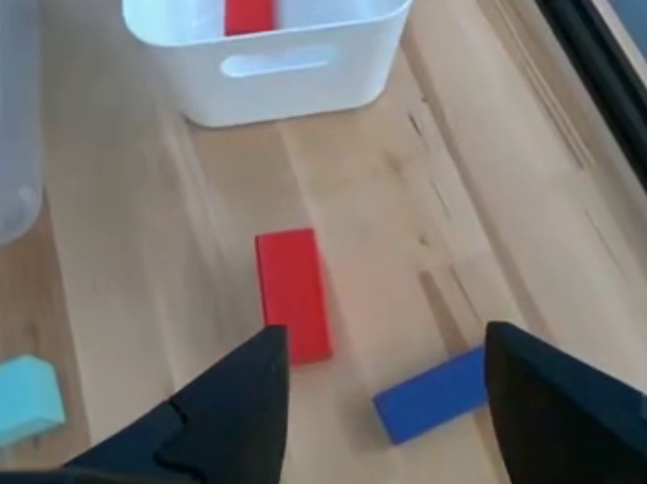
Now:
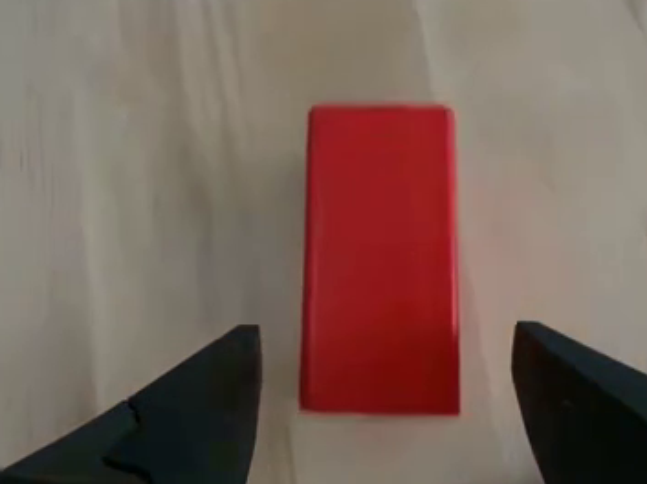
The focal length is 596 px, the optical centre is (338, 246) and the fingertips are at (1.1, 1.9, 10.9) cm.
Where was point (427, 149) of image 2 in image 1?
[307, 248]
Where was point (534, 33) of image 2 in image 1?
[353, 187]
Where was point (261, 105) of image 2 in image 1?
[232, 238]
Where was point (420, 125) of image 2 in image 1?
[303, 237]
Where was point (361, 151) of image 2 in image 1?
[280, 252]
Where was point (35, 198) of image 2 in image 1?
[131, 299]
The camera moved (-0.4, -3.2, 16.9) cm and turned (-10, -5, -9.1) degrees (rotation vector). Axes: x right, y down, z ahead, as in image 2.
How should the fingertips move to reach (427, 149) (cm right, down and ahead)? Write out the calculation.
Same point in image 1: (307, 248)
Lens distortion: small
Without the rotation = (307, 248) rotated by (10, 5, 9.1) degrees = (367, 143)
Shift in x = 367 − 427 = -60 px
Pixels from centre = 367 − 338 = 29 px
Depth = (focal length × move right − pixels from centre × move ahead) / shift = (596 × (-0.4) − 29 × 16.9) / (-60) = (-238.4 − 490.1) / (-60) = -728.5 / (-60) = 12.1 cm
Right of the camera = (x − centre x) × depth / focal length = (427 − 338) × 12.1 / 596 = 1.8 cm
Down from the camera = (y − centre y) × depth / focal length = (149 − 246) × 12.1 / 596 = -2.0 cm
From the fingertips = (right, down, depth) − fingertips = (1.8, -2.0, 12.1) − (1.1, 1.9, 10.9) = (0.7, -3.9, 1.2) cm
If I closed now, would that point be between the fingertips? no
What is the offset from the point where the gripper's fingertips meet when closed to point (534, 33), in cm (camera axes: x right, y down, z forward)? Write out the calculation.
Same point in image 1: (353, 187)
Lens distortion: small
Without the rotation = (353, 187) rotated by (10, 5, 9.1) degrees = (425, 86)
Shift in x = 425 − 534 = -109 px
Pixels from centre = 425 − 338 = 87 px
Depth = (focal length × move right − pixels from centre × move ahead) / shift = (596 × (-0.4) − 87 × 16.9) / (-109) = (-238.4 − 1470.3) / (-109) = -1708.7 / (-109) = 15.7 cm
Right of the camera = (x − centre x) × depth / focal length = (534 − 338) × 15.7 / 596 = 5.2 cm
Down from the camera = (y − centre y) × depth / focal length = (33 − 246) × 15.7 / 596 = -5.6 cm
From the fingertips = (right, down, depth) − fingertips = (5.2, -5.6, 15.7) − (1.1, 1.9, 10.9) = (4.1, -7.5, 4.8) cm
If I closed now, would that point be between the fingertips? no
